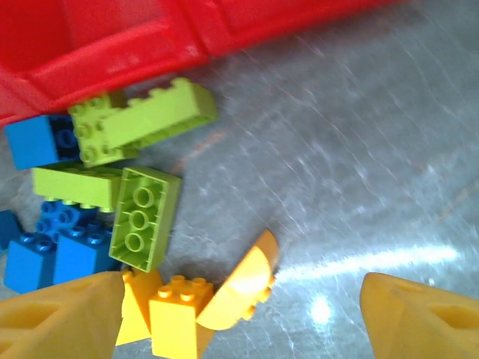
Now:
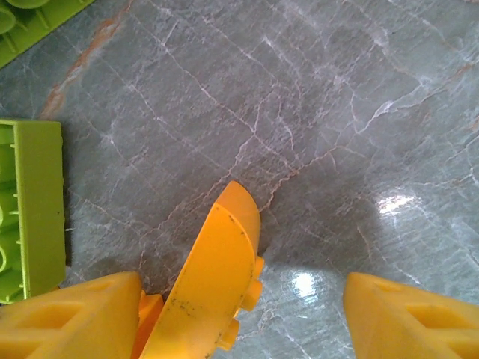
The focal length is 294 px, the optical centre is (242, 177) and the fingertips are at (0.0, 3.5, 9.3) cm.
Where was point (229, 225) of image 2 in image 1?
[260, 257]
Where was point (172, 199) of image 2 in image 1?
[231, 231]
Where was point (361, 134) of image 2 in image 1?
[343, 221]
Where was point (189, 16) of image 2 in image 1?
[261, 139]
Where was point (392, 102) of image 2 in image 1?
[364, 208]
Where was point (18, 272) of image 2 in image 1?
[144, 253]
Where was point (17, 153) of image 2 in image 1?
[164, 196]
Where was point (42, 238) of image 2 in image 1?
[161, 238]
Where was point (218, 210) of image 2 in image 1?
[256, 248]
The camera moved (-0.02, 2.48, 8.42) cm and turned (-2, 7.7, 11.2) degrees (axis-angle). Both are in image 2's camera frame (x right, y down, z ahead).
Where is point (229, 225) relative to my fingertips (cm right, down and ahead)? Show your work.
Same point in image 1: (260, 257)
Lens distortion: small
Corrected for the turn = (260, 257) rotated by (2, -7.7, -11.2) degrees = (235, 245)
Disparity in y = 245 - 225 = 20 px
Pixels from centre = 245 - 177 = 68 px
Depth = (focal length * move down - pixels from centre * move ahead) / disparity = (294 * 2.48 - 68 * 8.42) / 20 = (729.12 - 572.56) / 20 = 156.56 / 20 = 7.8 cm
Right of the camera = (x - centre x) * depth / focal length = (229 - 242) * 7.8 / 294 = -0.3 cm
Down from the camera = (y - centre y) * depth / focal length = (225 - 177) * 7.8 / 294 = 1.3 cm
From the fingertips = (right, down, depth) - fingertips = (-0.3, 1.3, 7.8) - (0.0, 3.5, 9.3) = (-0.3, -2.2, -1.5) cm
If I closed now, would that point be between the fingertips? no
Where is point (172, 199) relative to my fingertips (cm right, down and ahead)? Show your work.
Same point in image 1: (231, 231)
Lens distortion: small
Corrected for the turn = (231, 231) rotated by (2, -7.7, -11.2) degrees = (201, 226)
Disparity in x = 201 - 172 = 29 px
Pixels from centre = 201 - 242 = -41 px
Depth = (focal length * move right - pixels from centre * move ahead) / disparity = (294 * (-0.02) - (-41) * 8.42) / 29 = (-5.88 - (-345.22)) / 29 = 339.34 / 29 = 11.7 cm
Right of the camera = (x - centre x) * depth / focal length = (172 - 242) * 11.7 / 294 = -2.8 cm
Down from the camera = (y - centre y) * depth / focal length = (199 - 177) * 11.7 / 294 = 0.9 cm
From the fingertips = (right, down, depth) - fingertips = (-2.8, 0.9, 11.7) - (0.0, 3.5, 9.3) = (-2.8, -2.6, 2.4) cm
If I closed now, would that point be between the fingertips? no
